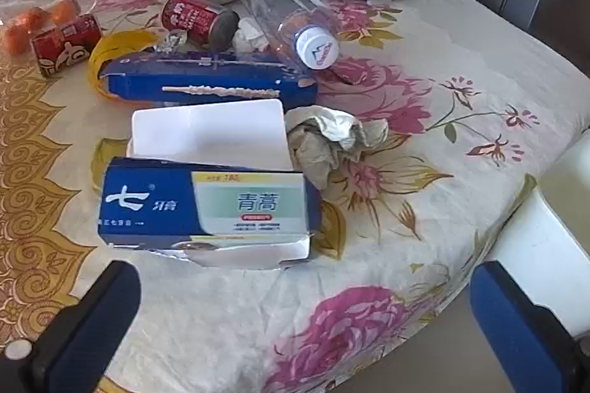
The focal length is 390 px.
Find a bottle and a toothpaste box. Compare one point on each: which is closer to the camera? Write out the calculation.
Bottle: pixel (301, 28), depth ≈ 30.6 cm
Toothpaste box: pixel (160, 206), depth ≈ 21.5 cm
Comparison: 21.5 < 30.6
Closer: toothpaste box
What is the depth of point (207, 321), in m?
0.235
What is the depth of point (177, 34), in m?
0.403
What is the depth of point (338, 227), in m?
0.289
